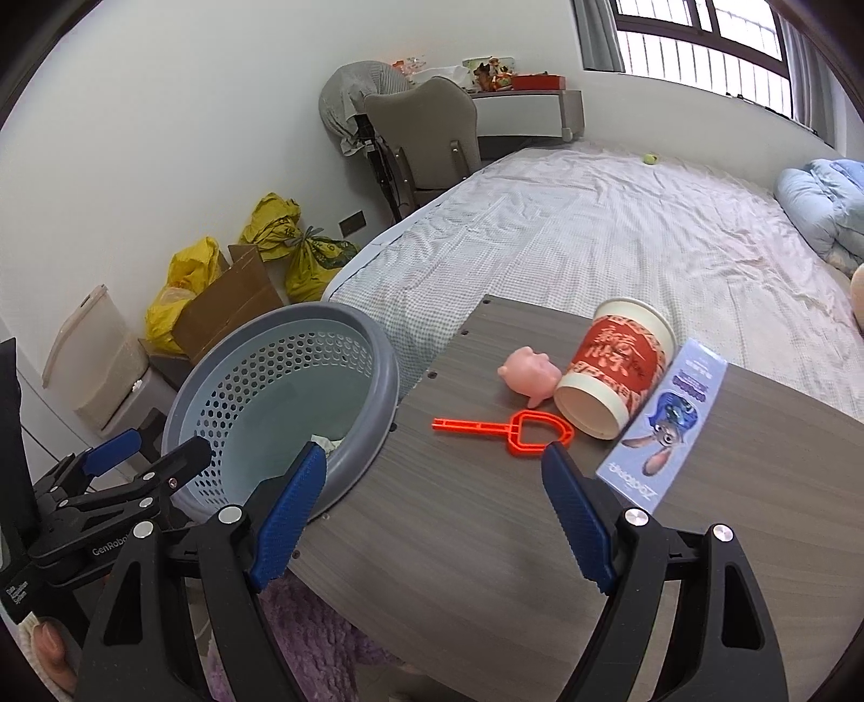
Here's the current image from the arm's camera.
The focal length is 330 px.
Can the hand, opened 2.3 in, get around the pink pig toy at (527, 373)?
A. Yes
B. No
A
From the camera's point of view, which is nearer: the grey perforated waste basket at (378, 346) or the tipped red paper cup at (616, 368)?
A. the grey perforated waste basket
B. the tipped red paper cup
B
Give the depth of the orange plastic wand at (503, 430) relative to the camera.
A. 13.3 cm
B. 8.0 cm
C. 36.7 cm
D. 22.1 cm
D
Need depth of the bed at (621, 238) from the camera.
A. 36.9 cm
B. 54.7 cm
B
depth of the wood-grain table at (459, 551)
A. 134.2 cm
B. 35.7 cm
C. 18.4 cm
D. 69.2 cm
C
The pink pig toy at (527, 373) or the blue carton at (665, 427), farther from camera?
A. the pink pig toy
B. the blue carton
A
